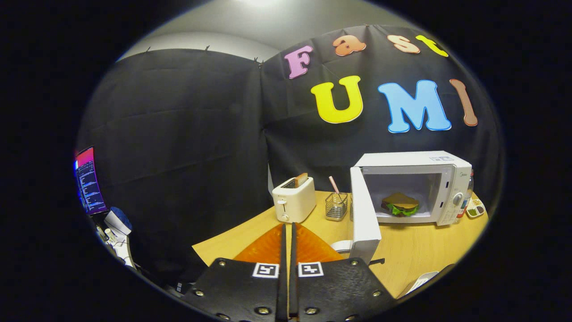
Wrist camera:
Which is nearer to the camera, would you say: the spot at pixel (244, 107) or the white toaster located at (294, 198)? white toaster located at (294, 198)
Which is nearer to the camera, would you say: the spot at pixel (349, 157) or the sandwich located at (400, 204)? sandwich located at (400, 204)
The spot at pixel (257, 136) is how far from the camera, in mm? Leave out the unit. 1027
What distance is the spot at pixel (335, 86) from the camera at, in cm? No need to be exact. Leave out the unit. 69
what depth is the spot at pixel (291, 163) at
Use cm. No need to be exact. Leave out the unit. 99
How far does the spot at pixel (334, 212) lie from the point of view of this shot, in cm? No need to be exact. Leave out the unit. 53
